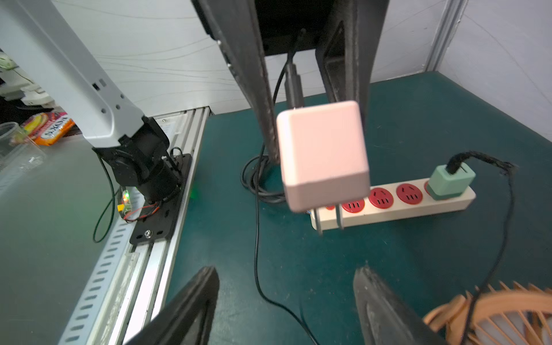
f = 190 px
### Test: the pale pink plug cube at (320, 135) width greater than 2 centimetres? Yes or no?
yes

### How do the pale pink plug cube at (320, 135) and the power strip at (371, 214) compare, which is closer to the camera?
the pale pink plug cube

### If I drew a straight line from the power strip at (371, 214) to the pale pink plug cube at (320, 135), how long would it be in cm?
~26.7 centimetres

